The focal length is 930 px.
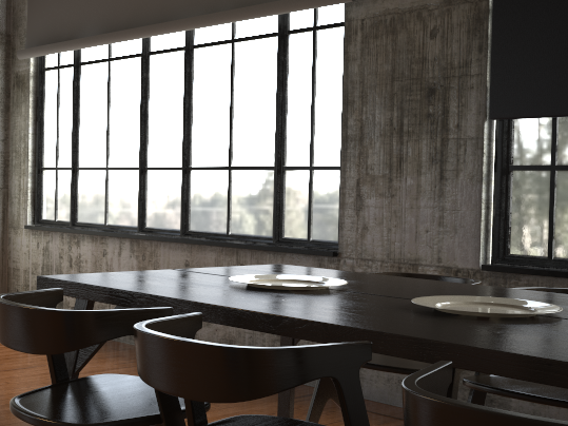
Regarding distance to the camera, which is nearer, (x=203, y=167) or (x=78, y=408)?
(x=78, y=408)

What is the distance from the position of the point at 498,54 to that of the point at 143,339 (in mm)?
3755

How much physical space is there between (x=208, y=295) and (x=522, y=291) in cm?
147

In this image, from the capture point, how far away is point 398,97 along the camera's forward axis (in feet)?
20.8

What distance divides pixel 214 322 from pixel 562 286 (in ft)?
9.29

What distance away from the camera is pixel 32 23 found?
9.52m

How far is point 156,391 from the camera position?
3.34 m

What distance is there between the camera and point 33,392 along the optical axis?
12.1 feet

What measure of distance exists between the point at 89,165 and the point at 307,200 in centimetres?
290

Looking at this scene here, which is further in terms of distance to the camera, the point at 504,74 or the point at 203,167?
the point at 203,167

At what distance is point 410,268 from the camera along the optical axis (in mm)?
6259

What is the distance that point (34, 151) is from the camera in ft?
31.7

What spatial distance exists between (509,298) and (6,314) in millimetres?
1910

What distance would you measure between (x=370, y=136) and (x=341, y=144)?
0.26m

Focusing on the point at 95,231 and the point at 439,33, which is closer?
the point at 439,33

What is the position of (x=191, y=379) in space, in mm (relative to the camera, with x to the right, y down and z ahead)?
(-264, 472, 2642)

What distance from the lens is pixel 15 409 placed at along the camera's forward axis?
347cm

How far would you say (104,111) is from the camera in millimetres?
8844

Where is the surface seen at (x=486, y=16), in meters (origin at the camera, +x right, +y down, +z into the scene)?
(1.24, -1.21, 5.87)

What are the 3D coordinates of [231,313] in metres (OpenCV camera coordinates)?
(-0.19, 0.36, 3.32)

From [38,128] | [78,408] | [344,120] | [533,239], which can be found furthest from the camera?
[38,128]

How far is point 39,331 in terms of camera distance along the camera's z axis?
3219 mm

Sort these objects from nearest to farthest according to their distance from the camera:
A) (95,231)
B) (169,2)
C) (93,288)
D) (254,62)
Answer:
(93,288)
(254,62)
(169,2)
(95,231)
